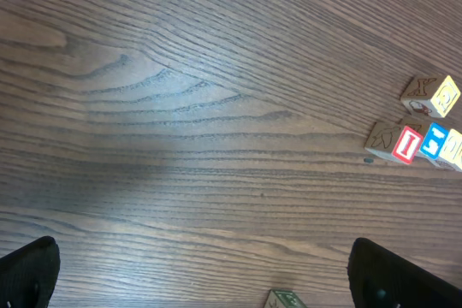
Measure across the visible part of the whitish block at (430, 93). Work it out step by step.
Real size ≈ 3.8 cm
Edges: (430, 76), (430, 115)
Size in pixels = 115 − 76 = 39 px
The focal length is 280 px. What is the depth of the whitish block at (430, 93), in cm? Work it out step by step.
Depth = focal length × real size / size in pixels = 280 × 3.8 / 39 = 27.3 cm
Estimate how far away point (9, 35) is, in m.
0.169
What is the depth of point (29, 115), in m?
0.182
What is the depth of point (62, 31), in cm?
17.8
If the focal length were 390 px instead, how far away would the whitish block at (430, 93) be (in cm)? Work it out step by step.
Depth = focal length × real size / size in pixels = 390 × 3.8 / 39 = 38.0 cm
